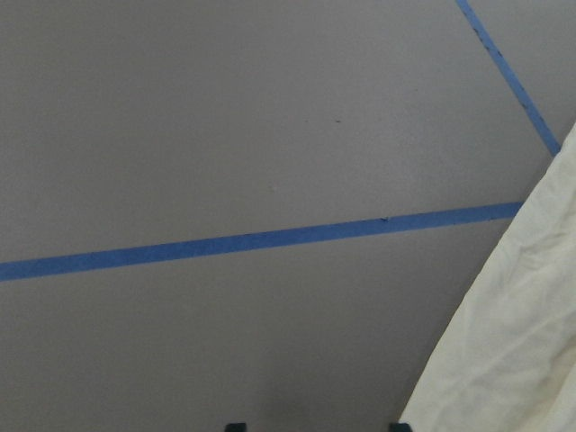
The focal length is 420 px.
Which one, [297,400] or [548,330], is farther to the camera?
[548,330]

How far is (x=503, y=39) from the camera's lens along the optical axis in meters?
0.340

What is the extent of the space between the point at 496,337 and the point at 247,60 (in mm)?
234

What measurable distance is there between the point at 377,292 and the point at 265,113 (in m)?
0.135

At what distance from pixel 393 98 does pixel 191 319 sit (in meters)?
0.201

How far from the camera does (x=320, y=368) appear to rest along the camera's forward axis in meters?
0.195

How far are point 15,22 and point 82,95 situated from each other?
3.65 inches

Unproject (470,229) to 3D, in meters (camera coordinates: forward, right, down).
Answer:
(0.242, 0.105, 0.007)

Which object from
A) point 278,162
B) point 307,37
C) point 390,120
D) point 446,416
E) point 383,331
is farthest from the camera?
point 307,37

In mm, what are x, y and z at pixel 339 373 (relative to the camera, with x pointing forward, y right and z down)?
(195, 24, 72)

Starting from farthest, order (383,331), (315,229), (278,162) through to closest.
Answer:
(278,162)
(315,229)
(383,331)

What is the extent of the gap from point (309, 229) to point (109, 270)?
10.6 cm

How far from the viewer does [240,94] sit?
0.281 metres

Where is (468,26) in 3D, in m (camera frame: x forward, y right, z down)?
(0.344, 0.148, -0.158)

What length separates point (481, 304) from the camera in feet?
0.706

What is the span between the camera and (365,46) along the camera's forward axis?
0.318 meters

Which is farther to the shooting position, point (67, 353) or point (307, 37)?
point (307, 37)

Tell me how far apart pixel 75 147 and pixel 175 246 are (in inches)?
3.59

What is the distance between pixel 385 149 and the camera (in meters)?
0.267

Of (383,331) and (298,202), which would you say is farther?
(298,202)

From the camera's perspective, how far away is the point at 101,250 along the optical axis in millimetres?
215

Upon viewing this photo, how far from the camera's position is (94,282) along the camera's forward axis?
20.6 cm

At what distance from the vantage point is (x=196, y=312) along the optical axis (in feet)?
0.667
